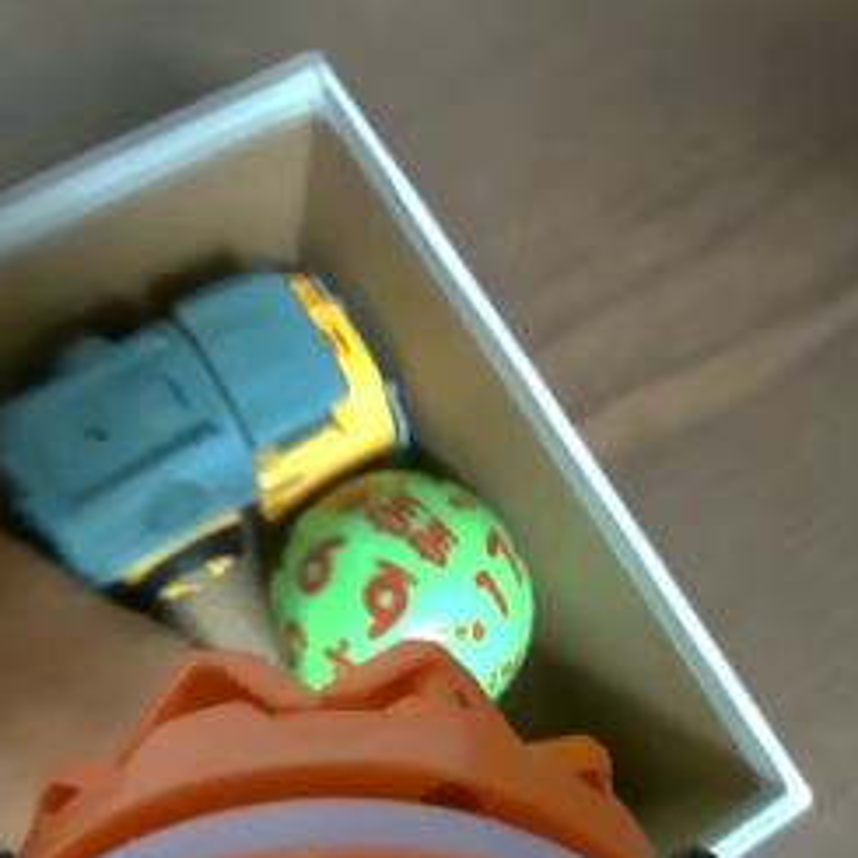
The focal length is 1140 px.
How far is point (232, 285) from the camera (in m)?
0.273
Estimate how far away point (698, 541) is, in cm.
33.9
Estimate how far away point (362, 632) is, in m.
0.253
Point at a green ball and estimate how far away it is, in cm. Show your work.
Location: (397, 565)
Edge pixels: (275, 576), (530, 586)
Size in pixels = √((530 - 275)² + (586 - 576)²) = 255 px
True size ≈ 6.1 cm
Depth = focal length × true size / size in pixels = 1140 × 6.1 / 255 = 27.3 cm
